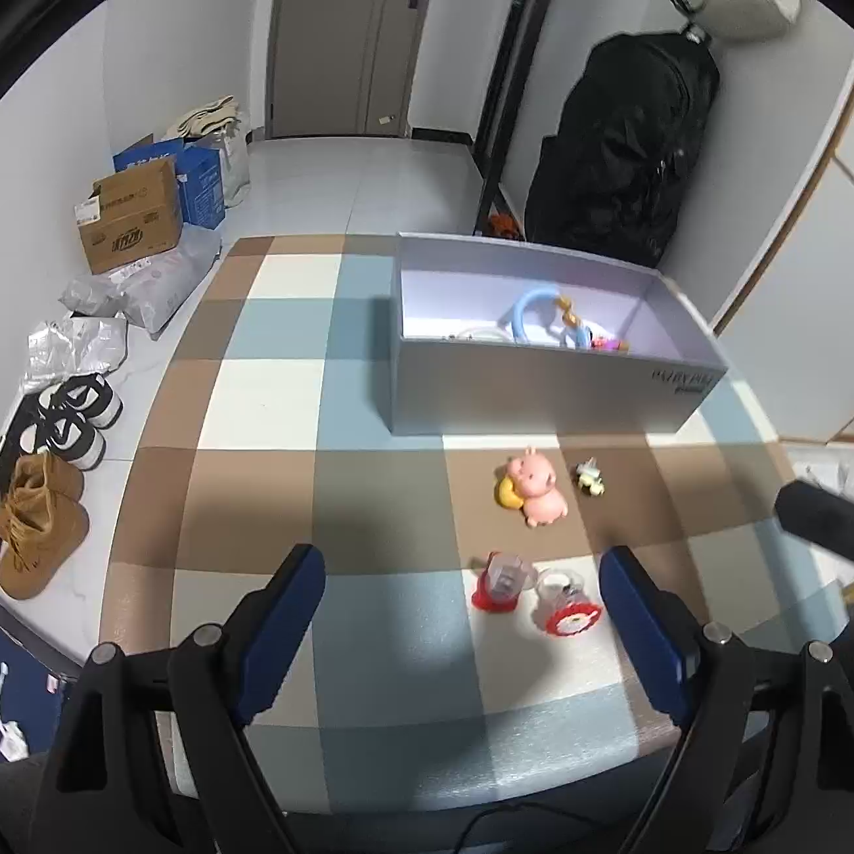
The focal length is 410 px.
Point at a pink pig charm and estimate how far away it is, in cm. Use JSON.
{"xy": [531, 472], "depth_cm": 17.7}
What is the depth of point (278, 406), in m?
0.195
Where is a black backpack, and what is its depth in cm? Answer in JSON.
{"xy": [611, 176], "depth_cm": 40.8}
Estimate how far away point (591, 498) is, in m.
0.198
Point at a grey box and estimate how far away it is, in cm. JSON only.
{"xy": [454, 286], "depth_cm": 23.5}
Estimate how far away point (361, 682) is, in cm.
13.1
